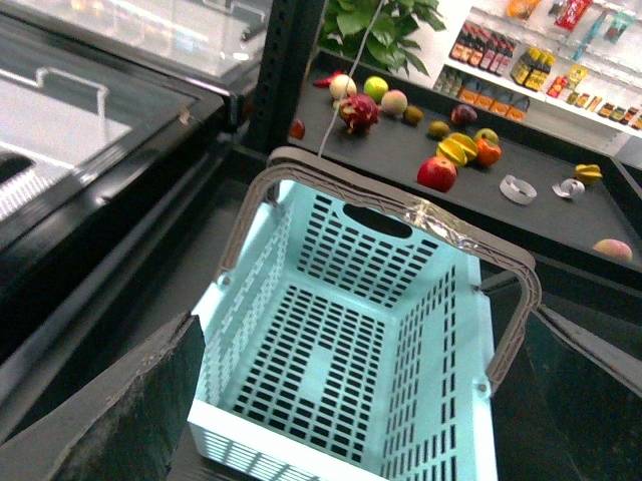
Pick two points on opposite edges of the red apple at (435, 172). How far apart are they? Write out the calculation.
Actual size ≈ 9.5 cm
Edge pixels: (421, 165), (454, 182)
Apparent size = √((454 − 421)² + (182 − 165)²) = 37 px
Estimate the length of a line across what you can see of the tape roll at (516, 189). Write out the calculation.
Actual size ≈ 10.3 cm
Edge pixels: (501, 181), (532, 199)
Apparent size = √((532 − 501)² + (199 − 181)²) = 36 px
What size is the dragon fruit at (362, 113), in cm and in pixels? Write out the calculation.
Actual size ≈ 11.1 cm
Edge pixels: (339, 113), (377, 113)
Apparent size = 377 − 339 = 38 px
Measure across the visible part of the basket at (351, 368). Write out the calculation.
Actual size ≈ 29.3 cm
Edge pixels: (202, 295), (506, 369)
Apparent size = √((506 − 202)² + (369 − 295)²) = 313 px
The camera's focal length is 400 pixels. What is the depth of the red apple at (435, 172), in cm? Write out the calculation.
Depth = focal length × actual size ÷ apparent size = 400 × 9.5 ÷ 37 = 102.7 cm
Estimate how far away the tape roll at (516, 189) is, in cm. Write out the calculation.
Depth = focal length × actual size ÷ apparent size = 400 × 10.3 ÷ 36 = 114.4 cm
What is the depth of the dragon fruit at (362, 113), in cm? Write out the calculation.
Depth = focal length × actual size ÷ apparent size = 400 × 11.1 ÷ 38 = 116.8 cm
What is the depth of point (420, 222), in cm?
34.9
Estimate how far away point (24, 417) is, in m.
0.372
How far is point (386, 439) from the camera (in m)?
0.509
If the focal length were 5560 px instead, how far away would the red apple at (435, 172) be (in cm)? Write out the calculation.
Depth = focal length × actual size ÷ apparent size = 5560 × 9.5 ÷ 37 = 1427.6 cm
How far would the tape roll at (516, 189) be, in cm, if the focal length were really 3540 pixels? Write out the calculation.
Depth = focal length × actual size ÷ apparent size = 3540 × 10.3 ÷ 36 = 1012.8 cm
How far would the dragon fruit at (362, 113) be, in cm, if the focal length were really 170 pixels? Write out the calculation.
Depth = focal length × actual size ÷ apparent size = 170 × 11.1 ÷ 38 = 49.7 cm
